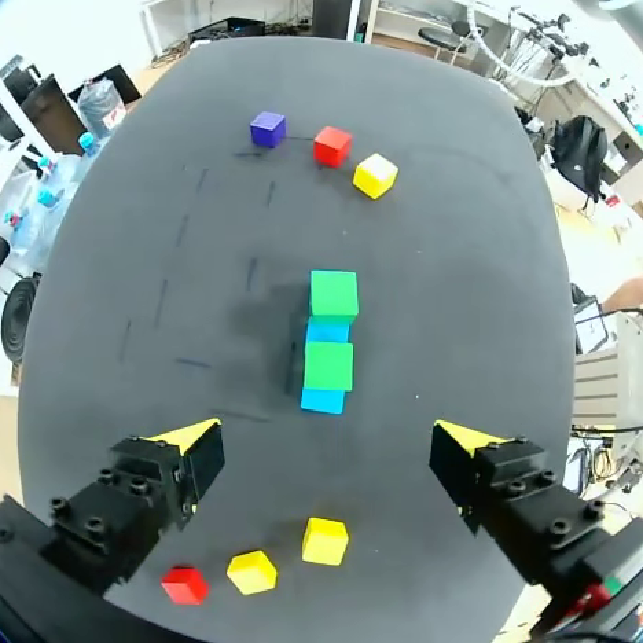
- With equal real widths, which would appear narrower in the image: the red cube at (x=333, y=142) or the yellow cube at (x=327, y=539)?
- the red cube
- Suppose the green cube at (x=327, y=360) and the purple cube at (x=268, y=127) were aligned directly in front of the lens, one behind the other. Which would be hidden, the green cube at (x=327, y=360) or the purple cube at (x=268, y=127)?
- the purple cube
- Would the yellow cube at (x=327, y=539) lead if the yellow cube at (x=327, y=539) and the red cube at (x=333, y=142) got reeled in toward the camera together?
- yes
